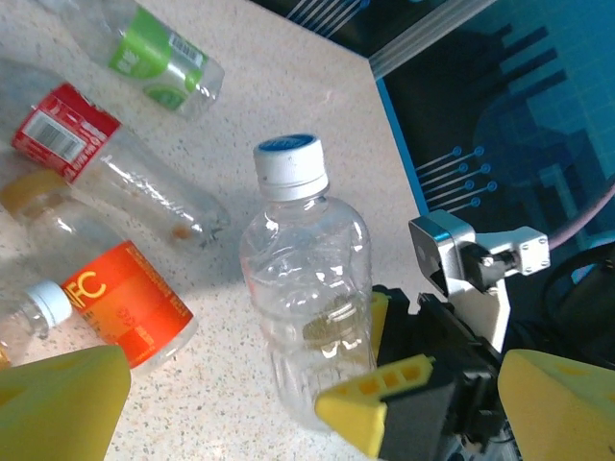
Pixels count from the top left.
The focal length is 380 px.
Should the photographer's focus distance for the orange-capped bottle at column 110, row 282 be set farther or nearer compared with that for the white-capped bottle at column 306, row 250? farther
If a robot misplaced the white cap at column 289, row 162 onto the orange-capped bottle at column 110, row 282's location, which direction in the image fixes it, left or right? right
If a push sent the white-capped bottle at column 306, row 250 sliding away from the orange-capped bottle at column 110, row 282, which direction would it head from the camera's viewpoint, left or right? right
